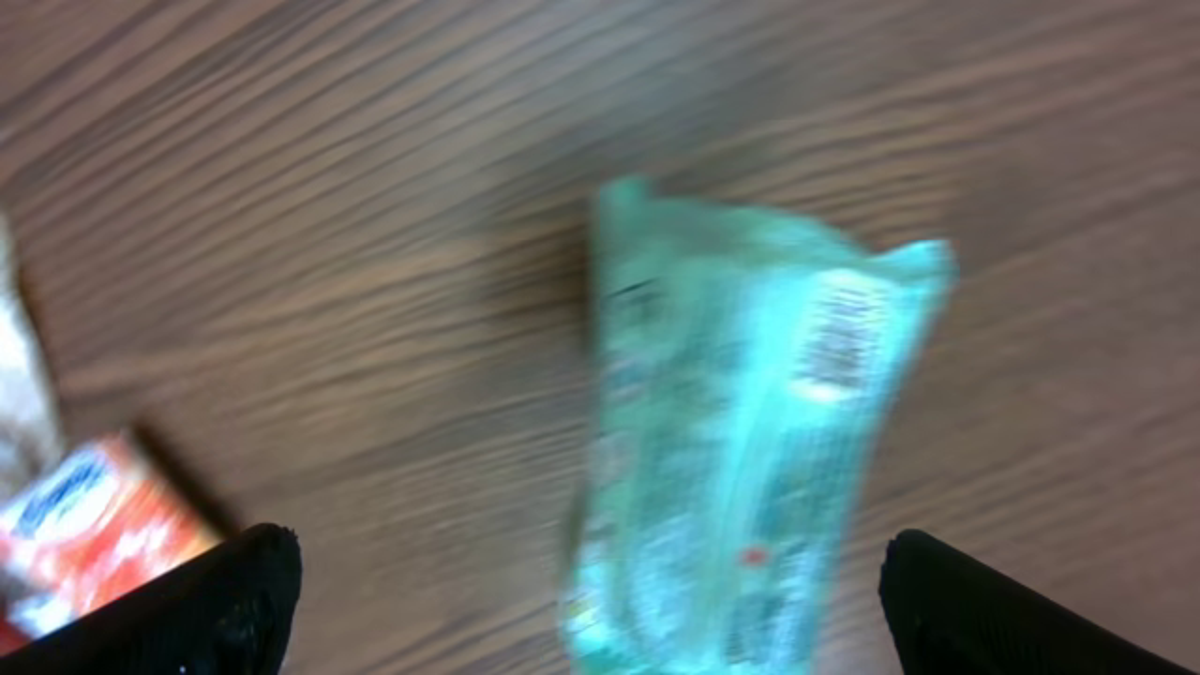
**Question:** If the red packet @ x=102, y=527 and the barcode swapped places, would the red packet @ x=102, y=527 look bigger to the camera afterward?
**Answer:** yes

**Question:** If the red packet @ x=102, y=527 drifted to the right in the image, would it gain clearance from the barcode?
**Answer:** no

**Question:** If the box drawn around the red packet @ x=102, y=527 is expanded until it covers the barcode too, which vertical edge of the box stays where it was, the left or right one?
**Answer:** left

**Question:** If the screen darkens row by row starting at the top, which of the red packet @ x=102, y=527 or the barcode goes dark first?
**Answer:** the barcode

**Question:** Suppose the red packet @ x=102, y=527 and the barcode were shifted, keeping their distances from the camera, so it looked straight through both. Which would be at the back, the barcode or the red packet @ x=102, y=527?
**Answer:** the red packet

